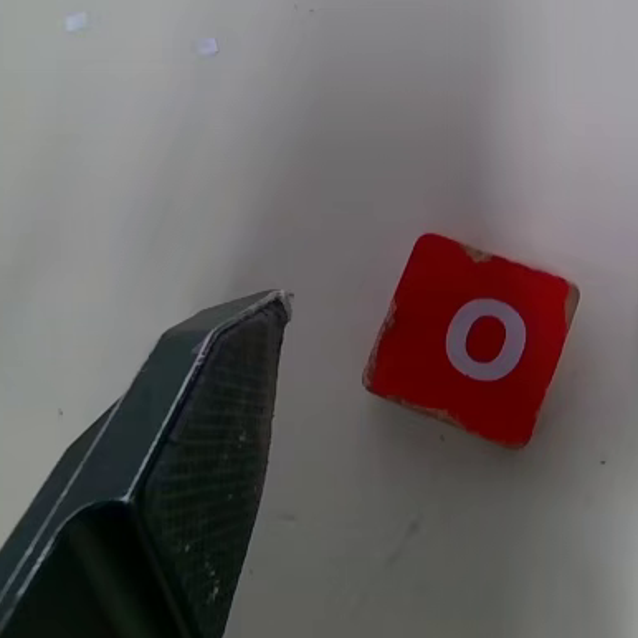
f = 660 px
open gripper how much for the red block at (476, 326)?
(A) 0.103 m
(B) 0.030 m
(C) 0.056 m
(B) 0.030 m
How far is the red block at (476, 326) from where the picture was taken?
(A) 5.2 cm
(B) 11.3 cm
(B) 11.3 cm
